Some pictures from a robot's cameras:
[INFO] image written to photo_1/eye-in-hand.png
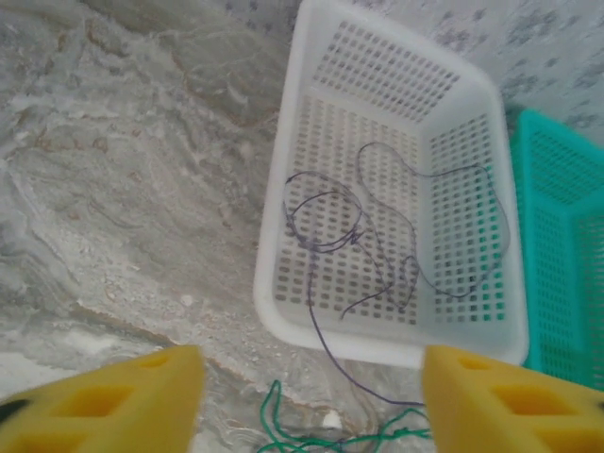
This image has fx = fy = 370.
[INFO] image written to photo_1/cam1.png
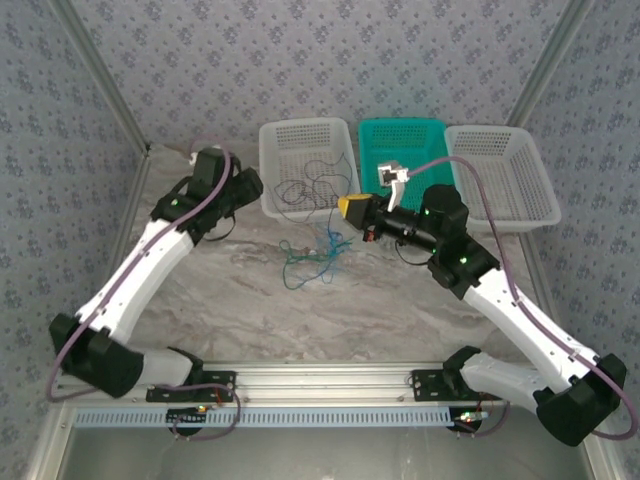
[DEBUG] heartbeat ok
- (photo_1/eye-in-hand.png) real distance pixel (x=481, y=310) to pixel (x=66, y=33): 501 mm
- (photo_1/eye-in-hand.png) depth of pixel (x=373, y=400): 375 mm
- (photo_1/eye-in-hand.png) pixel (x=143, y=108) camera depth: 374 mm
